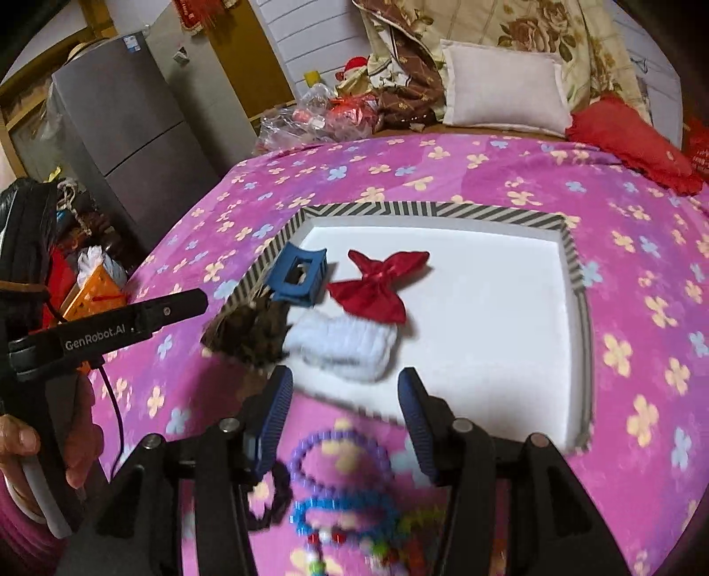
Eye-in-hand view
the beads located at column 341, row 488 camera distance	6 inches
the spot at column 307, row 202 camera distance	18 inches
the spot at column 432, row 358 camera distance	8 inches
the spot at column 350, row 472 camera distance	7 inches
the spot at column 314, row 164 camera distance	23 inches
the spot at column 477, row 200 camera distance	12 inches
